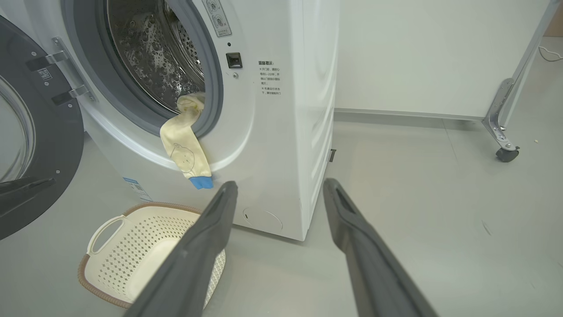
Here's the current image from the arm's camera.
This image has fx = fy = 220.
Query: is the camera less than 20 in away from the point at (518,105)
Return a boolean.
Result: false
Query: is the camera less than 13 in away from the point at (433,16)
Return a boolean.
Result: false
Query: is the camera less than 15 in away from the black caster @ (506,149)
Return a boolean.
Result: false
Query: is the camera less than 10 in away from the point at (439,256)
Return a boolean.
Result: false
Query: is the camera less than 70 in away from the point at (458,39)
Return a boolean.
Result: true
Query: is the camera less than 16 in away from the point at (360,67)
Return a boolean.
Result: false
